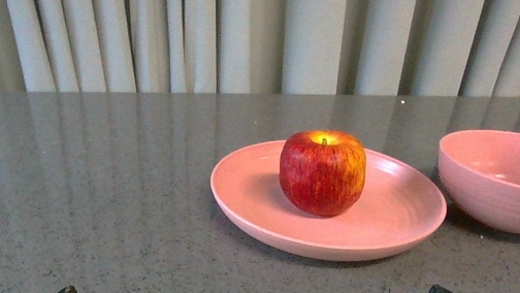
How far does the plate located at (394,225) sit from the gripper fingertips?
275 mm in a straight line.
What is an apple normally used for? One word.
Eating
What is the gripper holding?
The gripper isn't holding anything.
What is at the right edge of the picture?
It is a pink bowl, partly out of view.
